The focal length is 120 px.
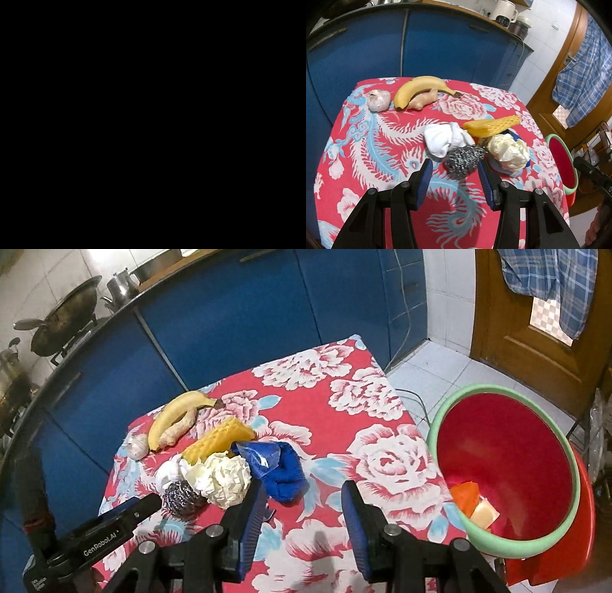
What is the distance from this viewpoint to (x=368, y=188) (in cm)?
12.1

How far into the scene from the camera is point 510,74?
1.017m

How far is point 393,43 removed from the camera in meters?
0.286

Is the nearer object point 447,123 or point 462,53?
point 447,123

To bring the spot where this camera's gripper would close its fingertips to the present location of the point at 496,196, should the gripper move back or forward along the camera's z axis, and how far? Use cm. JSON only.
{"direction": "back", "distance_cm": 6.2}

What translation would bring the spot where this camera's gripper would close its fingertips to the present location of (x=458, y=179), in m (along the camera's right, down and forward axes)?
(0.003, 0.038, 0.039)

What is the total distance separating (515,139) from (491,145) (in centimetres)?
7.1

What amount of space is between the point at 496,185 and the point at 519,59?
48.45 inches

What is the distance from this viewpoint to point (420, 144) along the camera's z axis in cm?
19.0

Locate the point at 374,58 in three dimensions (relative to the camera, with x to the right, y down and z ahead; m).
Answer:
(-0.286, -0.256, 0.280)

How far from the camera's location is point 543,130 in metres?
1.123

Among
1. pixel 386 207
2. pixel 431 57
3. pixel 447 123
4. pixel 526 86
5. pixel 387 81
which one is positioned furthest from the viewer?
pixel 526 86

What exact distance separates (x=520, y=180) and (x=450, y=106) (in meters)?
0.218

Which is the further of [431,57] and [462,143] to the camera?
[431,57]

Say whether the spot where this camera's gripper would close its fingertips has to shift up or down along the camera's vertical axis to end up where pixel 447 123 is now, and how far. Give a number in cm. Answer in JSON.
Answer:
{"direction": "up", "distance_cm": 5.0}

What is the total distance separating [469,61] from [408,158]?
62.9cm

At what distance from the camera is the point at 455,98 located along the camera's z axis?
0.289 metres

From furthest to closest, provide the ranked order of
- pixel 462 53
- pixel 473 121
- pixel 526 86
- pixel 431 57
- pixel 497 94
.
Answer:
pixel 526 86 > pixel 462 53 > pixel 431 57 > pixel 497 94 > pixel 473 121

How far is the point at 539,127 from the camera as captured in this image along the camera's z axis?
3.822 ft

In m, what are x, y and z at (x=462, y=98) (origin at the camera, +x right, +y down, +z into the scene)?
(0.016, -0.084, 0.296)

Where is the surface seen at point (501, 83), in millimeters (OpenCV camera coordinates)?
(442, -471, 1034)

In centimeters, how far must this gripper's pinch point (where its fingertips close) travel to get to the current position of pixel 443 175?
5.2

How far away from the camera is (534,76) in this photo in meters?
0.985

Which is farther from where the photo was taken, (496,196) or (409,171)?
(409,171)

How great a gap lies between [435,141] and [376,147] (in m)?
0.106

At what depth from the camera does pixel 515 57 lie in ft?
2.677

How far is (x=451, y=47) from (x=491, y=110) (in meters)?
0.385
